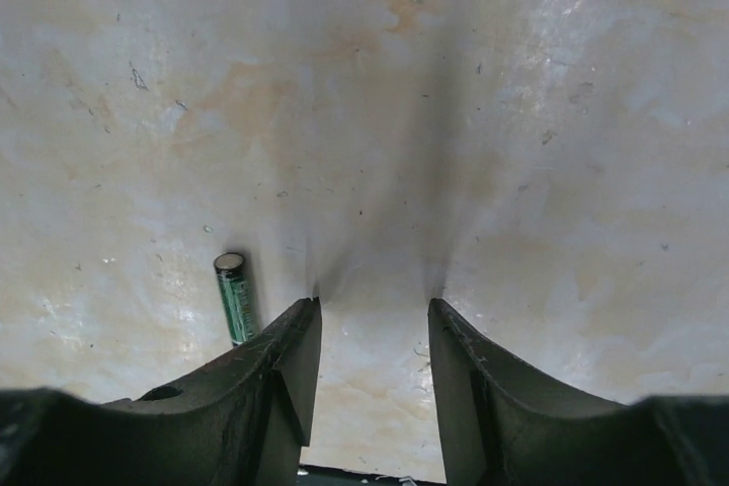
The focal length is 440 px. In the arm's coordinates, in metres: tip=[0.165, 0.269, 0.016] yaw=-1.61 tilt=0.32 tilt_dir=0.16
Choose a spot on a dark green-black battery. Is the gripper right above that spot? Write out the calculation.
Dark green-black battery: pixel (235, 286)
Where the gripper would land: (372, 299)
Gap right in the image ≈ -0.046 m
Gap up in the image ≈ 0.006 m
Image right, in the arm's axes = (cos(yaw), sin(yaw)) = (cos(-1.61), sin(-1.61)) = (-0.039, -0.999)
Image up, in the arm's axes = (-sin(yaw), cos(yaw)) = (0.999, -0.039)
Move = gap right × image right + gap up × image up = -0.046 × (-0.039, -0.999) + 0.006 × (0.999, -0.039) = (0.008, 0.046) m
Goal = tip + move = (0.165, 0.269) + (0.008, 0.046) = (0.173, 0.315) m
Length of the move = √(0.008² + 0.046²) = 0.047 m
Lined up (within 0.02 m)? 0.047 ≥ 0.02, so no
